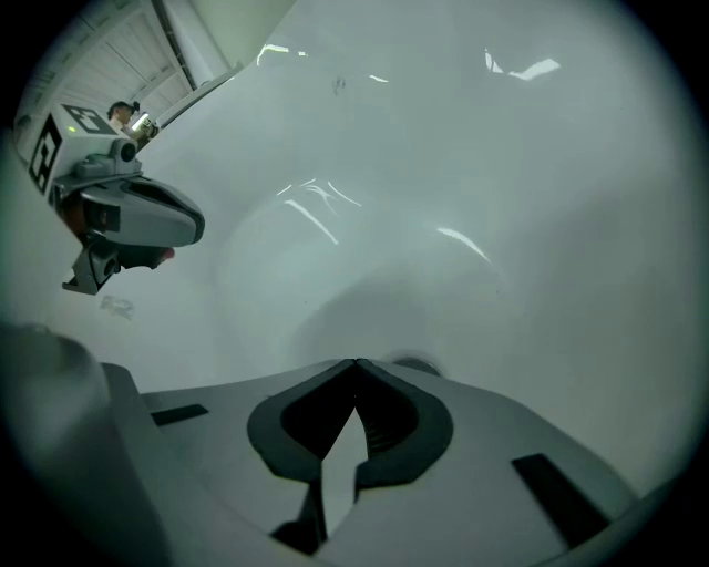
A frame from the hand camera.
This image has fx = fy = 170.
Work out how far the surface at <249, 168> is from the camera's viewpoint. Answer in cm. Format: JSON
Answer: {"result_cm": 45}
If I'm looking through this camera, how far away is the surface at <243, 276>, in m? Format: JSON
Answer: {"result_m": 0.42}
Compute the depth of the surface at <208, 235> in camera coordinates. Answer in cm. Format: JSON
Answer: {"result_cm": 47}
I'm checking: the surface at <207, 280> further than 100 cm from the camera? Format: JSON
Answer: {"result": false}
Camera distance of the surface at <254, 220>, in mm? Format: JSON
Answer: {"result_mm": 489}
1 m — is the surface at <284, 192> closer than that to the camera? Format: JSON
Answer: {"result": true}
